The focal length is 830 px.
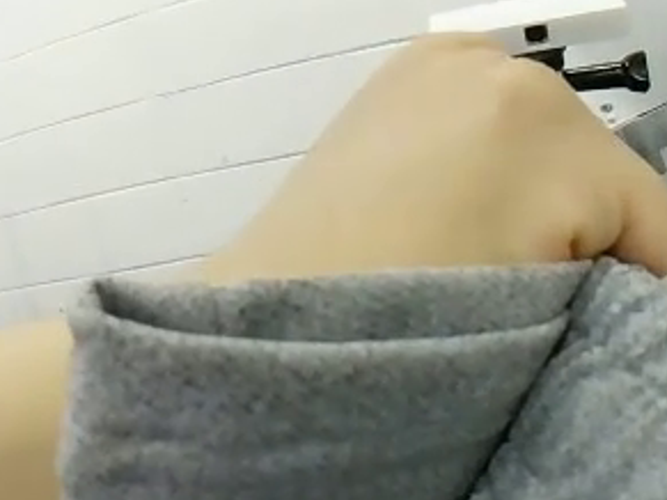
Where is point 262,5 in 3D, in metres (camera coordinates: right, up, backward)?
(-0.157, 0.528, -1.740)

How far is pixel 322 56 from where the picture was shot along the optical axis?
1734 millimetres

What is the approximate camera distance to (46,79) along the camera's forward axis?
1.901 m

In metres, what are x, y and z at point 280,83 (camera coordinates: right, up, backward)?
(-0.116, 0.359, -1.768)

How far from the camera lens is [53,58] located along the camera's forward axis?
1.884 m

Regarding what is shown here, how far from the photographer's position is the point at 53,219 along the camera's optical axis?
1.982 metres

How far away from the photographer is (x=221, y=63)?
1.788 m

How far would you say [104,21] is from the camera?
1.831 meters

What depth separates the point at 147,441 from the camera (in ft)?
0.313

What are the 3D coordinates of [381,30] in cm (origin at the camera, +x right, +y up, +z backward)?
(9.5, 46.0, -169.8)

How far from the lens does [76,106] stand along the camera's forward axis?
1.899m

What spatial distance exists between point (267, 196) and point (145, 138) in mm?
319

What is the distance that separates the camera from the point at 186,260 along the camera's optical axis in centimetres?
191.1
